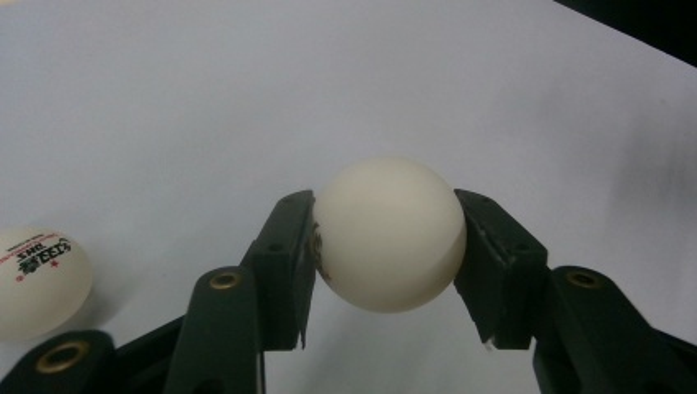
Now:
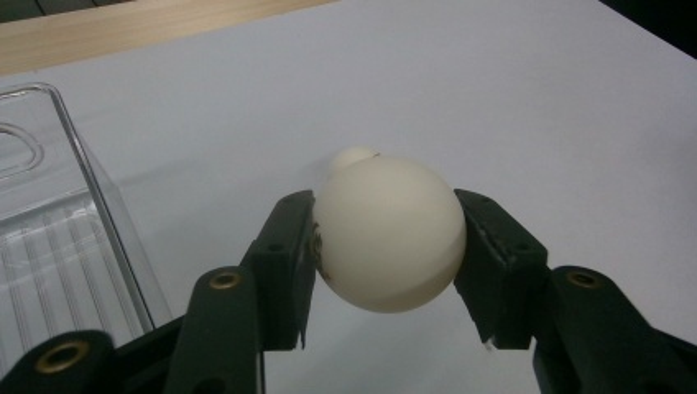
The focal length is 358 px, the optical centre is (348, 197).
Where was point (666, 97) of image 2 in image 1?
[522, 44]
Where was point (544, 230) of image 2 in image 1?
hidden
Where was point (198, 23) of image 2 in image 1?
out of view
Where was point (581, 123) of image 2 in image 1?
[424, 96]
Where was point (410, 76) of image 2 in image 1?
[182, 76]
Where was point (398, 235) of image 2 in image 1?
moved
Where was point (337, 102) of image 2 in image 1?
[51, 139]
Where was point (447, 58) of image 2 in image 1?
[242, 41]
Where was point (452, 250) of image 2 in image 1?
on the gripper
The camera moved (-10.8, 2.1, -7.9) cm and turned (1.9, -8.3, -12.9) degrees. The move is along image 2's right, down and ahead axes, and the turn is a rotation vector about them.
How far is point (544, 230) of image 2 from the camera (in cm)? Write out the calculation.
In image 1: hidden, so can't triangulate
Depth ≈ 25.0 cm
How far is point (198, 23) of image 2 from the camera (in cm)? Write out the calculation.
In image 1: out of view, so can't triangulate
Depth ≈ 33.6 cm
